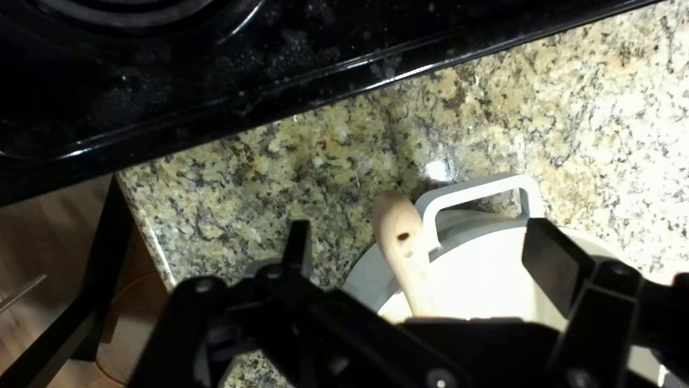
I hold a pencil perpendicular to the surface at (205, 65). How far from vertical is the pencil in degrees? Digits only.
0
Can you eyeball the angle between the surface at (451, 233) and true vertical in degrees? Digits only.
8
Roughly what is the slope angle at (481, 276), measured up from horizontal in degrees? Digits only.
1
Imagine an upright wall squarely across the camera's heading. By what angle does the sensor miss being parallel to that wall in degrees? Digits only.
74
